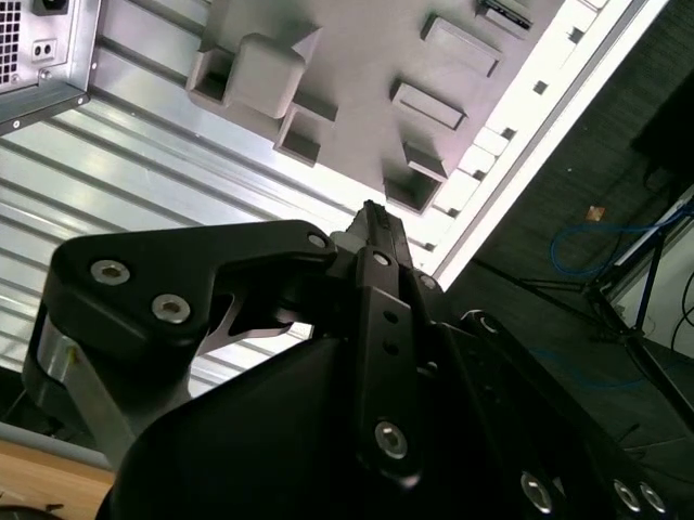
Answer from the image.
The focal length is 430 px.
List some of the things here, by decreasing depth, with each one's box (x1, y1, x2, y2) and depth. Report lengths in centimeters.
- blue cable: [529, 349, 679, 390], 155.2 cm
- blue cable: [550, 210, 693, 276], 128.7 cm
- black metal stand: [473, 222, 694, 439], 104.6 cm
- metal power supply box: [0, 0, 101, 134], 28.7 cm

